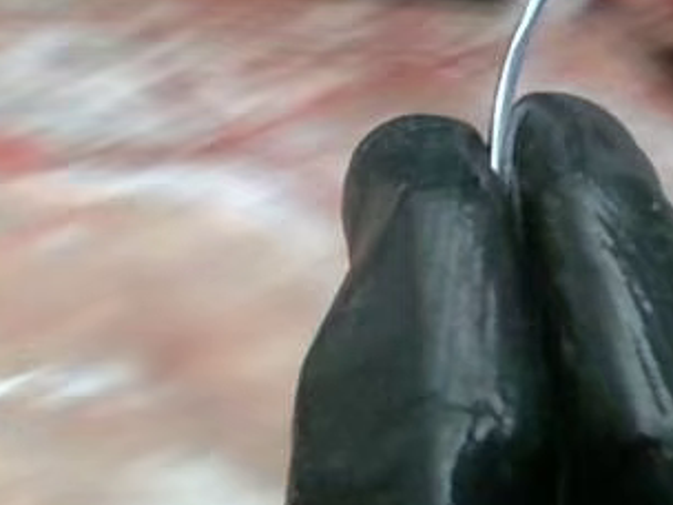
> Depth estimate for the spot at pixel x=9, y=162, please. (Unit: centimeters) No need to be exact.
43 cm
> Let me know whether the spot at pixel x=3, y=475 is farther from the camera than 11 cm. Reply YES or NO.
YES
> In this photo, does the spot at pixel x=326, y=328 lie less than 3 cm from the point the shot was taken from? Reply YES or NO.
NO
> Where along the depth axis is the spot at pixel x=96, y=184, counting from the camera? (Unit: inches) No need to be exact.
16 in
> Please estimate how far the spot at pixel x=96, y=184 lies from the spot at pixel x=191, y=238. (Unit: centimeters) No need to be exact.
7 cm
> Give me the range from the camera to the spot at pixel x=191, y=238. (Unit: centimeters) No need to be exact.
38 cm
